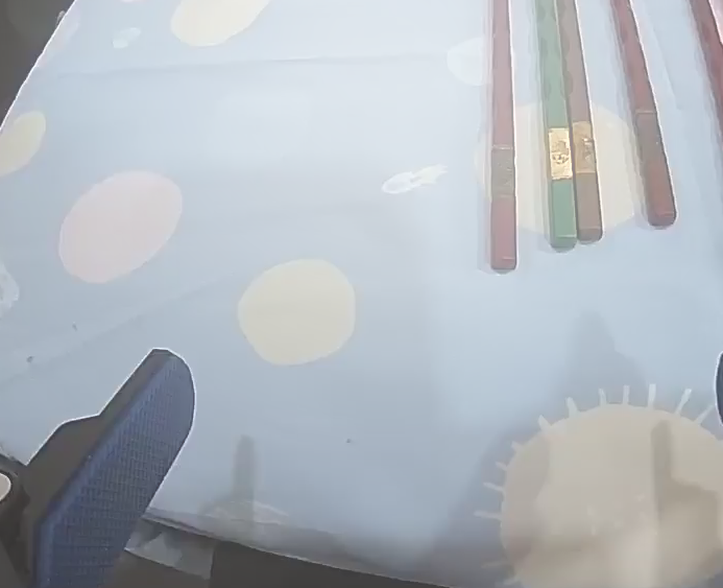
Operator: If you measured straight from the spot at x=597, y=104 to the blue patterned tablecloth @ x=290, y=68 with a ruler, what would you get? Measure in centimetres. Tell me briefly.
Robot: approx 11.4 cm
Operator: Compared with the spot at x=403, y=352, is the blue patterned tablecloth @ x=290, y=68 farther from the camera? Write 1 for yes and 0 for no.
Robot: 1
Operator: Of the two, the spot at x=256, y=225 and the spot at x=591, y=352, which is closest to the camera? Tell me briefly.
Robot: Looks like the spot at x=591, y=352.
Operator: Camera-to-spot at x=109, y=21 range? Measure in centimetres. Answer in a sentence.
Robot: The depth is 27.2 cm.
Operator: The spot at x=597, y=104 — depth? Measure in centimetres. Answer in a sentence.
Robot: I'd estimate 19.6 cm.
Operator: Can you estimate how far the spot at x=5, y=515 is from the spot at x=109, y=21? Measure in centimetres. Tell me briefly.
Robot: Somewhere around 26.5 cm.
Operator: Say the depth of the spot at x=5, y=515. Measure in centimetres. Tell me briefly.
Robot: Roughly 7.2 cm from the viewpoint.
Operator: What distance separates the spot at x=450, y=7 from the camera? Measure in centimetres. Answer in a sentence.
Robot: That's 22.7 cm.
